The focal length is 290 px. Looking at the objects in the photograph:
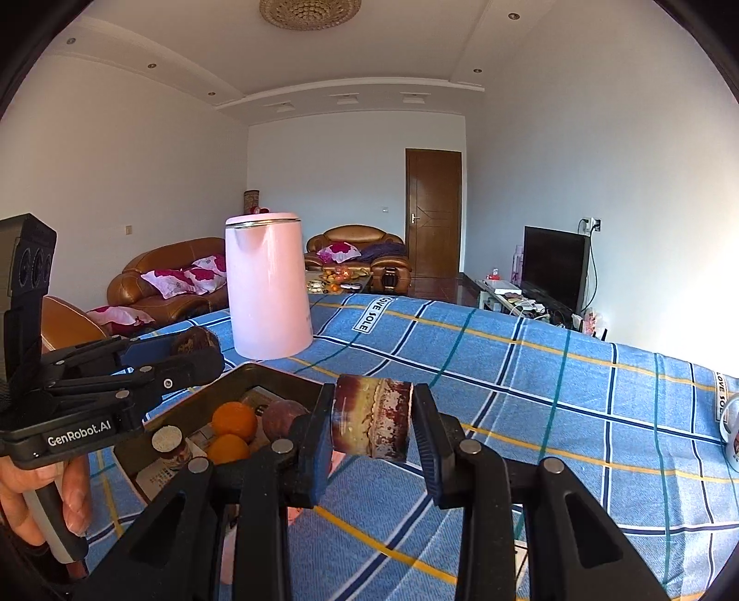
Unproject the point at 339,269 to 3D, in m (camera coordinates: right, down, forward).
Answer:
(-0.356, -0.523, 2.988)

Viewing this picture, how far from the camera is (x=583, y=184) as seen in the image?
1247 mm

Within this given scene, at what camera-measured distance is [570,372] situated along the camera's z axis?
0.972ft

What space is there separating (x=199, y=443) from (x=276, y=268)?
25.1 centimetres

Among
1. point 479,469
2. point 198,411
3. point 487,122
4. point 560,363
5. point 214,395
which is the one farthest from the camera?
point 487,122

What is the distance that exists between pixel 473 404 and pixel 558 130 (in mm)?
2142

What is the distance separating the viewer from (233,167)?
3524 mm

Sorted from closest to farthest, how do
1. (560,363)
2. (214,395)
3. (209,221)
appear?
(214,395) → (560,363) → (209,221)

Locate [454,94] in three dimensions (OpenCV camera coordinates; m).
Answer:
(1.093, -2.997, 2.811)

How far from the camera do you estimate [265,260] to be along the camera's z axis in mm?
369

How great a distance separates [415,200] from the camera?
4.071m

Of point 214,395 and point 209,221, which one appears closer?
point 214,395

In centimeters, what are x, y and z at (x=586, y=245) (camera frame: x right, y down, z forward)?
(111.1, -37.8, 113.7)

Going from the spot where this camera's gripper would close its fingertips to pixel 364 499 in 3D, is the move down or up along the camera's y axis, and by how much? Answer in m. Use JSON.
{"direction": "down", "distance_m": 0.104}

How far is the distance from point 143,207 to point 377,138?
3.363m

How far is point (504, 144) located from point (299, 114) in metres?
3.117

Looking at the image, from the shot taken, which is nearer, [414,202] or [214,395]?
[214,395]

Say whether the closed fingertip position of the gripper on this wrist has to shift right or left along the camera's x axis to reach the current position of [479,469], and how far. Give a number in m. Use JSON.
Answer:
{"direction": "right", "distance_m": 0.028}

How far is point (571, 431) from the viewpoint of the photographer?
23.4cm

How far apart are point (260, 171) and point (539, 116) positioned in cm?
400.9

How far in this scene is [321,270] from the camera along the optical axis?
10.249 ft

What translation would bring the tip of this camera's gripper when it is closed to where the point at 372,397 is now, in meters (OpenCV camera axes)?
(-0.001, -0.009, -0.032)

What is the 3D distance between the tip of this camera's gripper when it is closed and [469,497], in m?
0.072

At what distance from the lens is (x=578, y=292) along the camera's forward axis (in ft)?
4.079

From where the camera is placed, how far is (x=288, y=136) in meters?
3.696

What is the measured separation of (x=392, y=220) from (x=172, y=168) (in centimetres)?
321.2
